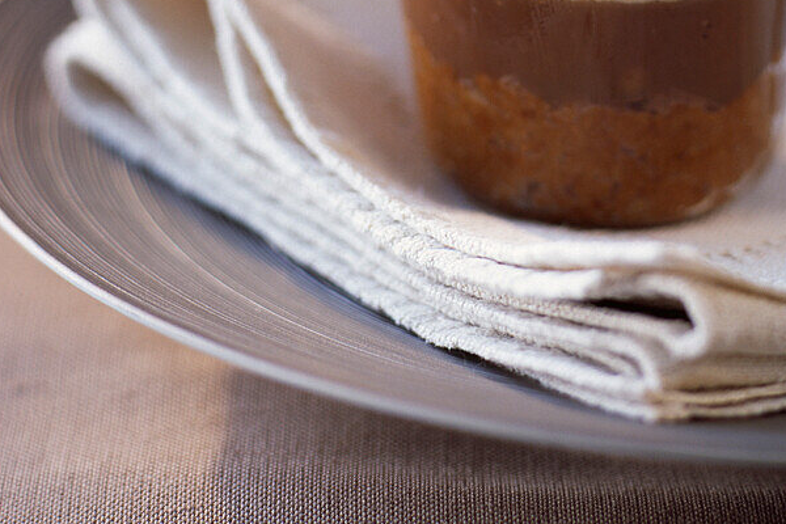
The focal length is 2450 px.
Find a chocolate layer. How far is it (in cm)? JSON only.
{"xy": [604, 37], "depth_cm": 28.0}
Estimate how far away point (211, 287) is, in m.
0.273
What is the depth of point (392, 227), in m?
0.273
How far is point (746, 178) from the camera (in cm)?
29.9
